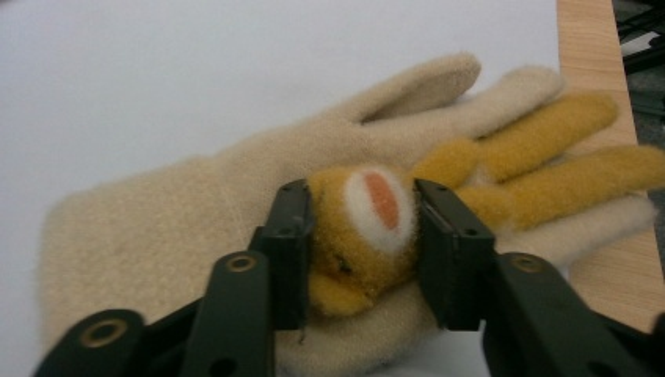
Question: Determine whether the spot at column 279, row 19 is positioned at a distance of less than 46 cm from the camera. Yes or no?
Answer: Yes

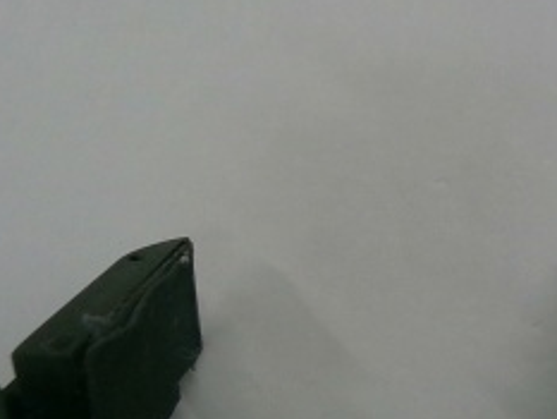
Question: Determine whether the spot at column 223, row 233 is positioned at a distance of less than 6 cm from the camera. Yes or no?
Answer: No

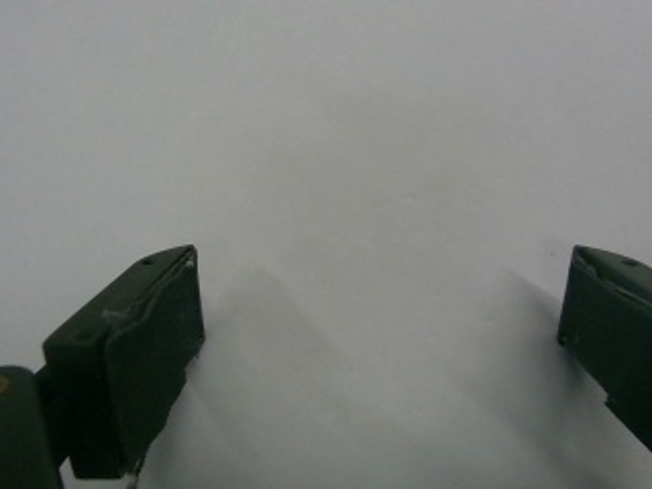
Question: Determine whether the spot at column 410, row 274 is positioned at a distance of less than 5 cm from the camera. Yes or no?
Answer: No

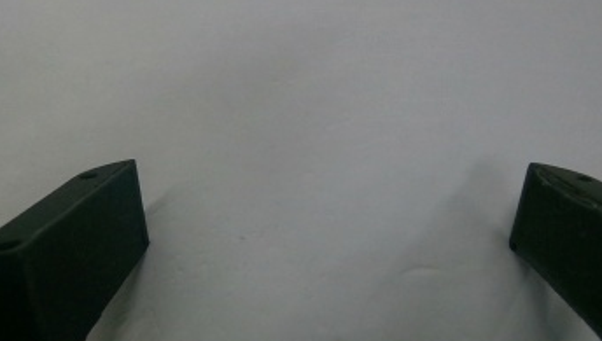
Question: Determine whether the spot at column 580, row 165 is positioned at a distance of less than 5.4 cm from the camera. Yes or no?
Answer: No

